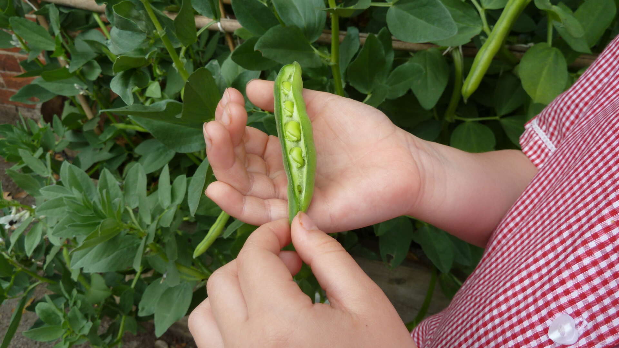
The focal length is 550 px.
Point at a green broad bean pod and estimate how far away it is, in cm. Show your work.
Position in the image: (294, 137)
Edge pixels: (287, 65), (302, 210)
Size in the image = √((302 − 287)² + (210 − 65)²) = 146 px
Physical size ≈ 8.5 cm
Distance from the camera = focal length × physical size ÷ size in the image = 550 × 8.5 ÷ 146 = 32.0 cm
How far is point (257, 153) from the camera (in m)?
0.361
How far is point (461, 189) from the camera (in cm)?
37.6
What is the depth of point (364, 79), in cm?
37.9
